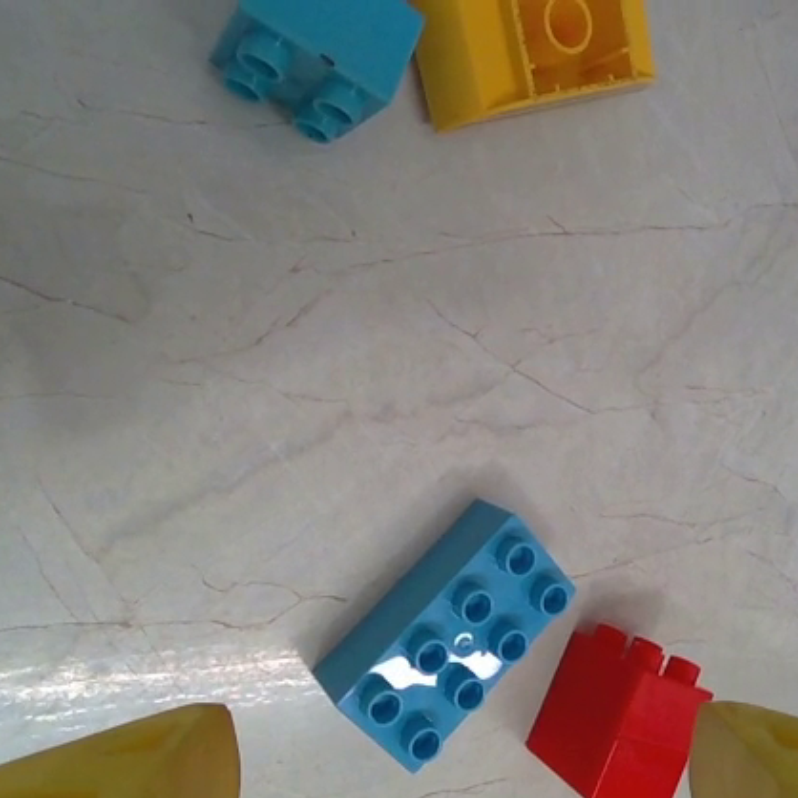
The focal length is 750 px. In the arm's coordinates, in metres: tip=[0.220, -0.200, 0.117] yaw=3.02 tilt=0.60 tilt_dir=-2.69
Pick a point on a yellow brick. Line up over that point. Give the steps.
Yellow brick: pixel (535, 58)
Where the gripper would land: (253, 558)
Error right in the image ≈ 0.063 m
Error up in the image ≈ 0.116 m
Image right, in the arm's axes = (cos(yaw), sin(yaw)) = (cos(3.02), sin(3.02)) = (-0.993, 0.121)
Image up, in the arm's axes = (-sin(yaw), cos(yaw)) = (-0.121, -0.993)
Move = error right · image right + error up · image up = 0.063 · (-0.993, 0.121) + 0.116 · (-0.121, -0.993) = (-0.077, -0.108) m
Goal = tip + move = (0.220, -0.200) + (-0.077, -0.108) = (0.143, -0.308) m
Distance to move = √((-0.077)² + (-0.108)²) = 0.133 m
Lined up before moving (within 0.02 m)? 0.133 ≥ 0.02, so no
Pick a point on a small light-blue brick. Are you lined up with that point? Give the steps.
Small light-blue brick: pixel (315, 58)
Where the gripper would land: (253, 558)
Error right in the image ≈ 0.007 m
Error up in the image ≈ 0.104 m
Image right, in the arm's axes = (cos(yaw), sin(yaw)) = (cos(3.02), sin(3.02)) = (-0.993, 0.121)
Image up, in the arm's axes = (-sin(yaw), cos(yaw)) = (-0.121, -0.993)
Move = error right · image right + error up · image up = 0.007 · (-0.993, 0.121) + 0.104 · (-0.121, -0.993) = (-0.020, -0.102) m
Goal = tip + move = (0.220, -0.200) + (-0.020, -0.102) = (0.200, -0.302) m
Distance to move = √((-0.020)² + (-0.102)²) = 0.104 m
Lined up (within 0.02 m)? 0.104 ≥ 0.02, so no
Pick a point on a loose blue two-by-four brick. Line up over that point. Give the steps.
Loose blue two-by-four brick: pixel (445, 634)
Where the gripper would land: (253, 558)
Error right in the image ≈ 0.042 m
Error up in the image ≈ -0.020 m
Image right, in the arm's axes = (cos(yaw), sin(yaw)) = (cos(3.02), sin(3.02)) = (-0.993, 0.121)
Image up, in the arm's axes = (-sin(yaw), cos(yaw)) = (-0.121, -0.993)
Move = error right · image right + error up · image up = 0.042 · (-0.993, 0.121) + (-0.020) · (-0.121, -0.993) = (-0.039, 0.025) m
Goal = tip + move = (0.220, -0.200) + (-0.039, 0.025) = (0.181, -0.175) m
Distance to move = √((-0.039)² + 0.025²) = 0.046 m
Lined up before moving (within 0.02 m)? 0.046 ≥ 0.02, so no
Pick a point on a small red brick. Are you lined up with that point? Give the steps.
Small red brick: pixel (621, 720)
Where the gripper would land: (253, 558)
Error right in the image ≈ 0.088 m
Error up in the image ≈ -0.050 m
Image right, in the arm's axes = (cos(yaw), sin(yaw)) = (cos(3.02), sin(3.02)) = (-0.993, 0.121)
Image up, in the arm's axes = (-sin(yaw), cos(yaw)) = (-0.121, -0.993)
Move = error right · image right + error up · image up = 0.088 · (-0.993, 0.121) + (-0.050) · (-0.121, -0.993) = (-0.081, 0.060) m
Goal = tip + move = (0.220, -0.200) + (-0.081, 0.060) = (0.139, -0.140) m
Distance to move = √((-0.081)² + 0.060²) = 0.101 m
Lined up (within 0.02 m)? 0.101 ≥ 0.02, so no
